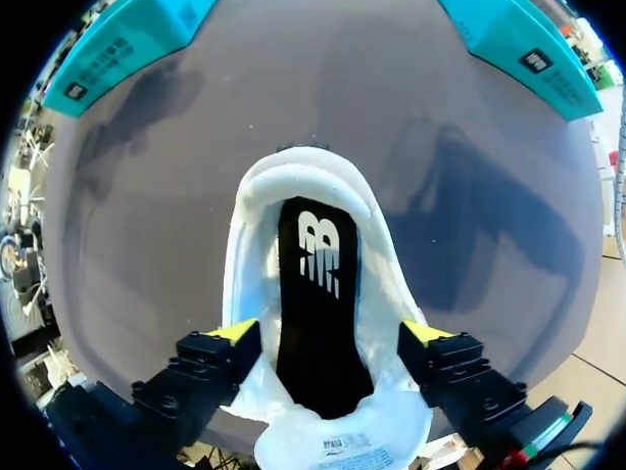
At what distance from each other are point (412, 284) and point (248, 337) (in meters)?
0.155

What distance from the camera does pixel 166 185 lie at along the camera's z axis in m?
0.185

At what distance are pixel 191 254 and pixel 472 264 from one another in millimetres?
289

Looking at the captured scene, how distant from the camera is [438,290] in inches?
7.23

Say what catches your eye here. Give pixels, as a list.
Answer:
- black insole [317, 298]
- white tongue [337, 447]
- shoe [254, 260]

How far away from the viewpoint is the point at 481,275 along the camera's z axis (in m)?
0.182

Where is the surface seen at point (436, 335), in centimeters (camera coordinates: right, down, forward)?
(5.2, 4.3, 7.4)

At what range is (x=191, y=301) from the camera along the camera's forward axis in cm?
19.1

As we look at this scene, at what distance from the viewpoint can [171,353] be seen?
0.196m

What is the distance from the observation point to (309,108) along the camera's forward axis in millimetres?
178

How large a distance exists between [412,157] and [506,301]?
0.221m

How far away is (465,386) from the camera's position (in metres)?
0.043

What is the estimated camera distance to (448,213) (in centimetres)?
17.9

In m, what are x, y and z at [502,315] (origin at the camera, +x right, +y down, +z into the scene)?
(0.245, 0.103, 0.183)

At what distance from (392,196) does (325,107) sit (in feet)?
0.344
